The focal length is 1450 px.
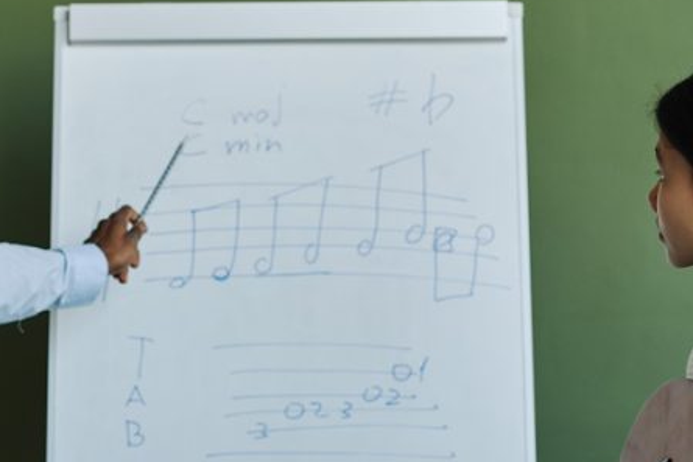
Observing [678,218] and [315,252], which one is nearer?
[678,218]

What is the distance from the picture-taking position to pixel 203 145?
2316 millimetres

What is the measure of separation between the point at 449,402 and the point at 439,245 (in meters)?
0.25

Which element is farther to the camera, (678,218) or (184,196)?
(184,196)

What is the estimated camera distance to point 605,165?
248 cm

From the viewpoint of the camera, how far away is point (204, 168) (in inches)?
90.9

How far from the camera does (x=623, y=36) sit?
97.7 inches

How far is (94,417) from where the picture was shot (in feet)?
7.33

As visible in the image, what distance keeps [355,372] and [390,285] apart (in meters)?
0.15

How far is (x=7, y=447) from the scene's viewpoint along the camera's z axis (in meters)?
2.58

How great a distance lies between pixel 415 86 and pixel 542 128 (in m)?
0.29

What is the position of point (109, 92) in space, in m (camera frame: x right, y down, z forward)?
(-0.38, -0.22, 2.34)

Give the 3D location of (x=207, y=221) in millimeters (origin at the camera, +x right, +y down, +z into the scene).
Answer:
(-219, -14, 2296)

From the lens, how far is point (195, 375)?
7.37ft

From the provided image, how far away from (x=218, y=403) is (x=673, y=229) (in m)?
0.80

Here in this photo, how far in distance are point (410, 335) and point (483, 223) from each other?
211 mm

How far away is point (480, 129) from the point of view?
231 cm

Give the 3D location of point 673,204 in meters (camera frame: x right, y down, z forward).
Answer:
(0.39, -0.03, 1.77)

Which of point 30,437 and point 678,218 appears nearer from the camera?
point 678,218

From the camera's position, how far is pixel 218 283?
2.27 meters

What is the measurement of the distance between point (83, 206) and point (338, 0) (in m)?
0.58
